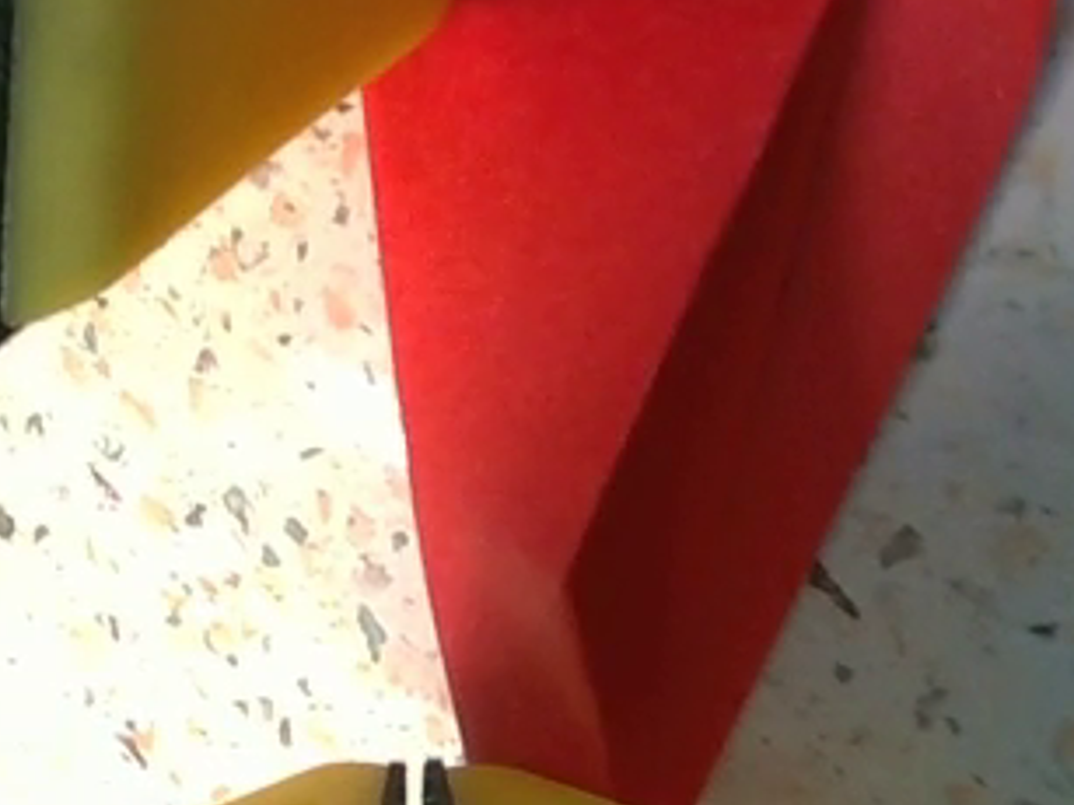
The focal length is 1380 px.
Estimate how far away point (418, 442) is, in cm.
9.9
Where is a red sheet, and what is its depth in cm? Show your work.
Pixel: (690, 148)
Opposite edges: (373, 153), (1040, 49)
Size in the image = √((1040 - 373)² + (153 - 49)²) = 675 px
Real size ≈ 4.2 cm
Distance from the camera = focal length × real size / size in the image = 1380 × 4.2 / 675 = 8.6 cm
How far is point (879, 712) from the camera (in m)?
0.086
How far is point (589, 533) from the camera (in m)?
0.092
